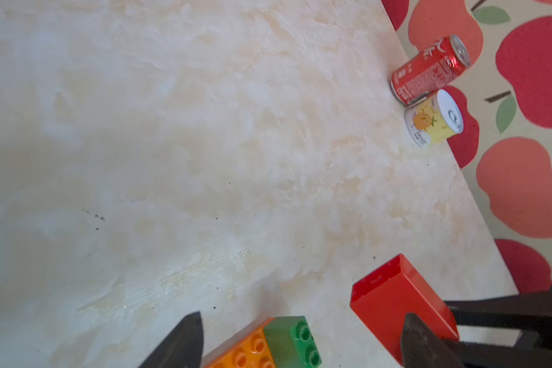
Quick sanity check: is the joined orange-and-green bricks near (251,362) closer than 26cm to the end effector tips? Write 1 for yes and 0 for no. 1
